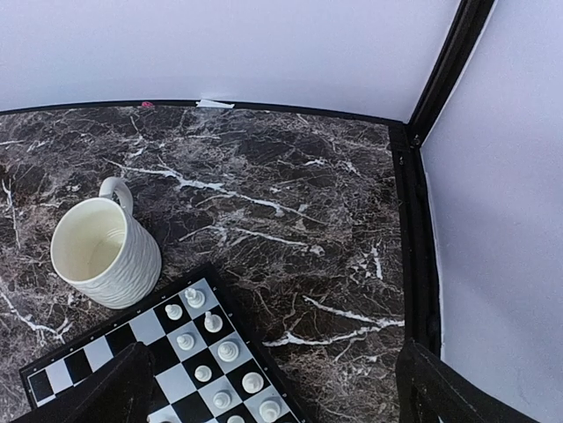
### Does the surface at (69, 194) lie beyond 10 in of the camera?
Yes

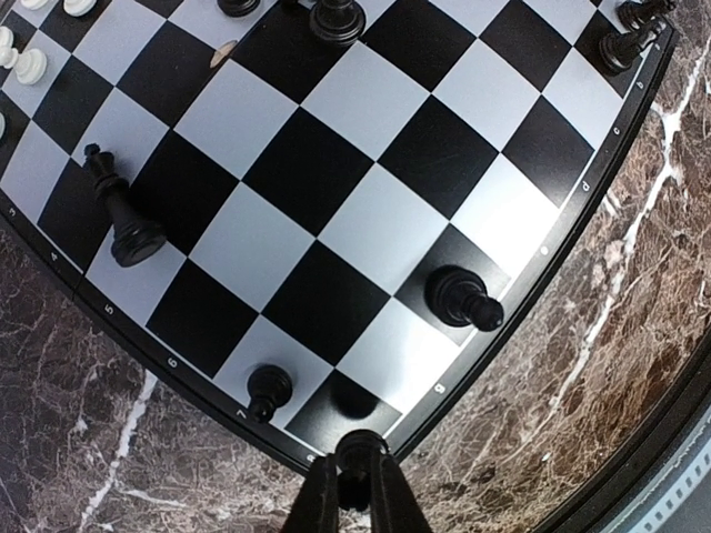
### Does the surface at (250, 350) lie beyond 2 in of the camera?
Yes

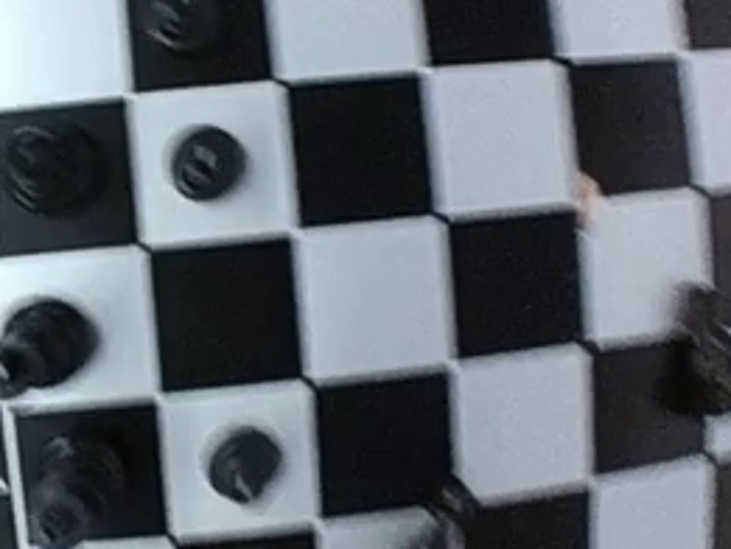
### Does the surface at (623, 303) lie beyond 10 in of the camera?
No

